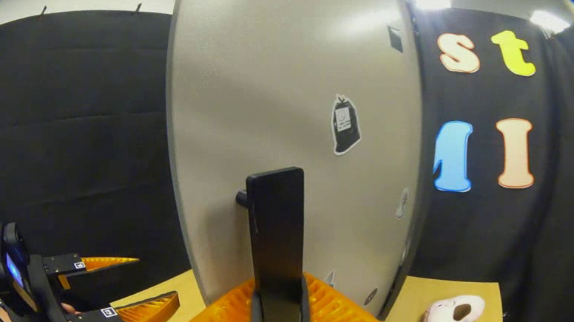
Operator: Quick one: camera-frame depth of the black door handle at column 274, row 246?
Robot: 0.109 metres.
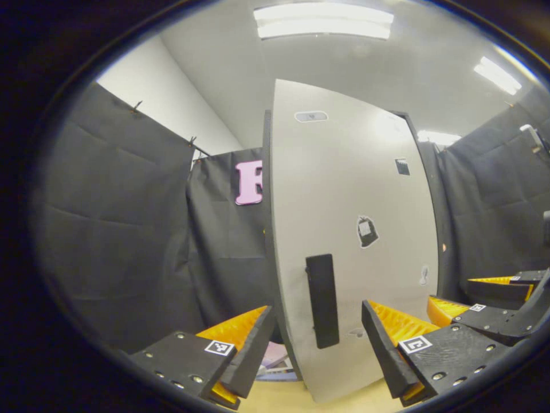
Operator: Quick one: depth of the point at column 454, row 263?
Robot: 0.719 metres.
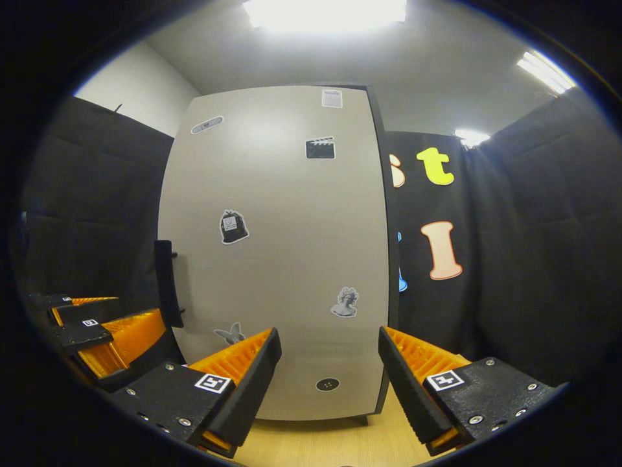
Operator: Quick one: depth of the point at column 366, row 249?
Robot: 0.289 metres.
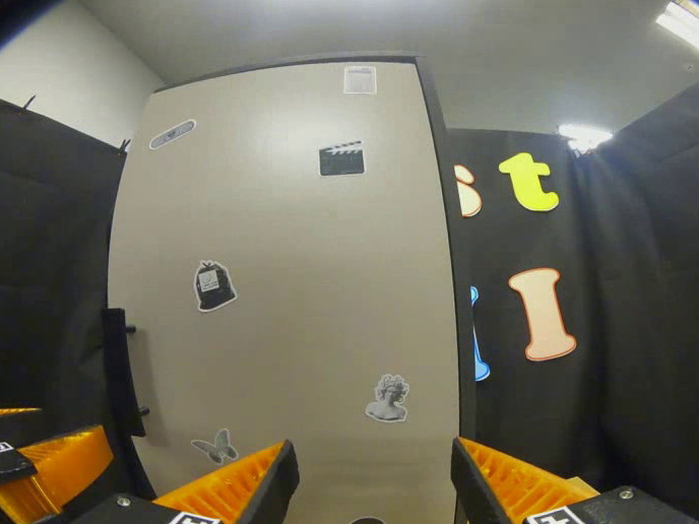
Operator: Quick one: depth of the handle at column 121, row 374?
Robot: 0.261 metres.
